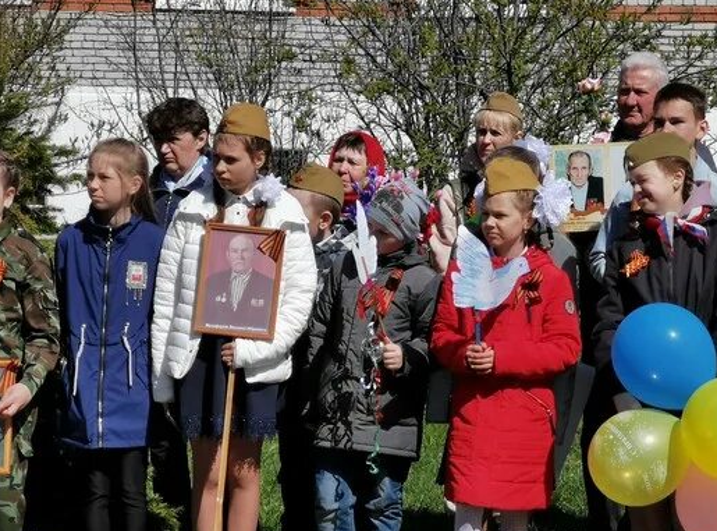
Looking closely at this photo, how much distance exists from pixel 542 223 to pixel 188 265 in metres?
1.43

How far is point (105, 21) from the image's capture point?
16.2 meters

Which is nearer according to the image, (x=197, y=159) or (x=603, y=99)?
(x=197, y=159)

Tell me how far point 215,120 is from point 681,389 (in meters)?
9.31

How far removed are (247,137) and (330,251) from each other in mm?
631

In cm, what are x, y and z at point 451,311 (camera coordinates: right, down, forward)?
(36, 18, 647)

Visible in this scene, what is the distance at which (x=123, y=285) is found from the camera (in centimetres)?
668

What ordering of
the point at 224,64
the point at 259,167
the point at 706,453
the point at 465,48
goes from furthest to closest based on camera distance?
the point at 224,64
the point at 465,48
the point at 259,167
the point at 706,453

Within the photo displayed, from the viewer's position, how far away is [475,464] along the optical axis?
6.36m

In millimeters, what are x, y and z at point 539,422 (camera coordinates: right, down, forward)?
(700, 608, 6443)

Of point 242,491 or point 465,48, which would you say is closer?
point 242,491

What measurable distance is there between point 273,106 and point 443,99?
13.5ft

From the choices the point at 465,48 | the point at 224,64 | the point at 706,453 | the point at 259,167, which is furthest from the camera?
the point at 224,64

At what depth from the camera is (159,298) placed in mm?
6641

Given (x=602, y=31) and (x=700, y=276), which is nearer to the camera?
(x=700, y=276)

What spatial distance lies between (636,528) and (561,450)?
1.72 feet

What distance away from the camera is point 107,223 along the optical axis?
677 centimetres

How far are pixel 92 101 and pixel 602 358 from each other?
1021 cm

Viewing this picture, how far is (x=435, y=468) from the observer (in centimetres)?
989

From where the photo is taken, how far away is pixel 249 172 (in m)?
6.75

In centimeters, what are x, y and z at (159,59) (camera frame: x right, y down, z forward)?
(-184, -190, 1551)

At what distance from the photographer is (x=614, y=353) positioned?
6.21 meters

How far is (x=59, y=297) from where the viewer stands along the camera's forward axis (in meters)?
6.79
